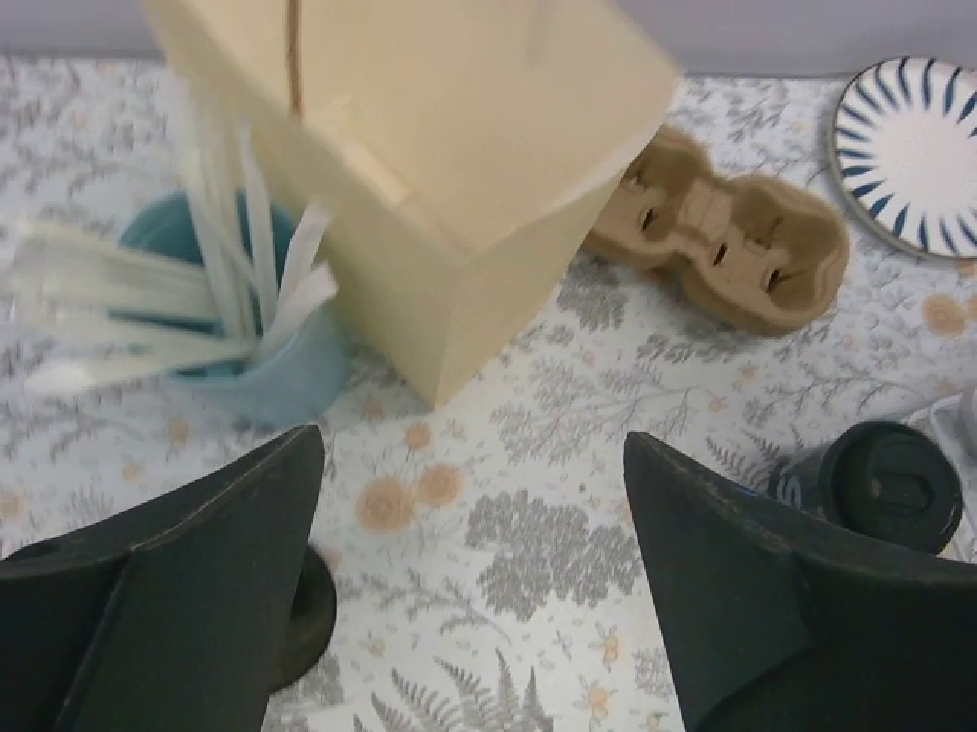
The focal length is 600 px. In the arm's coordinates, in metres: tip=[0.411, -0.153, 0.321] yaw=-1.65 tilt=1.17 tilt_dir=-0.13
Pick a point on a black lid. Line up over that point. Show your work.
Black lid: pixel (893, 481)
Where the gripper would land: (422, 511)
Gap right in the image: about 0.280 m
Gap up in the image: about 0.015 m
Image right, in the arm's axes = (cos(yaw), sin(yaw)) = (cos(-1.65), sin(-1.65)) = (-0.079, -0.997)
Image up, in the arm's axes = (-sin(yaw), cos(yaw)) = (0.997, -0.079)
Move = gap right * image right + gap up * image up = 0.280 * (-0.079, -0.997) + 0.015 * (0.997, -0.079) = (-0.007, -0.280) m
Goal = tip + move = (0.411, -0.153) + (-0.007, -0.280) = (0.404, -0.433) m
Distance to move = sqrt((-0.007)^2 + (-0.280)^2) = 0.280 m
Lined up to begin with (within 0.02 m)? 0.280 >= 0.02, so no
